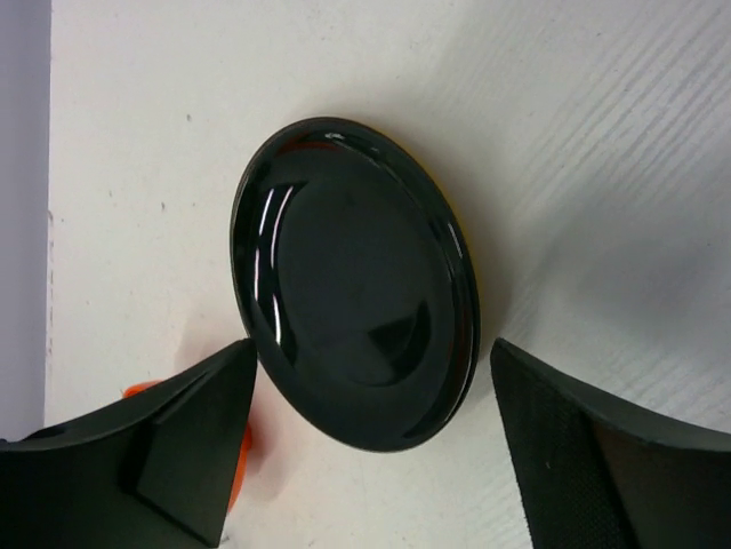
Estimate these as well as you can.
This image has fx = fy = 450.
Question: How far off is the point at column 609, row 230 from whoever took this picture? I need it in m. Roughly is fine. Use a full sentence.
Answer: The depth of the point at column 609, row 230 is 0.15 meters.

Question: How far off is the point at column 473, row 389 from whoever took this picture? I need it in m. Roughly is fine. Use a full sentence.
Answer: The depth of the point at column 473, row 389 is 0.20 meters.

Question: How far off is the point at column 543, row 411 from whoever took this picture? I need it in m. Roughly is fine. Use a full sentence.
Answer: The depth of the point at column 543, row 411 is 0.11 meters.

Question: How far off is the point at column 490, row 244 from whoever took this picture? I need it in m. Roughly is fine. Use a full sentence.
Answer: The depth of the point at column 490, row 244 is 0.18 meters.

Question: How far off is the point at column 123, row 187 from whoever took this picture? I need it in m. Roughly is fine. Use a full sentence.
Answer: The depth of the point at column 123, row 187 is 0.35 meters.

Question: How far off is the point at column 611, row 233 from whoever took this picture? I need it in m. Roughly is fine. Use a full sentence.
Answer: The depth of the point at column 611, row 233 is 0.15 meters.

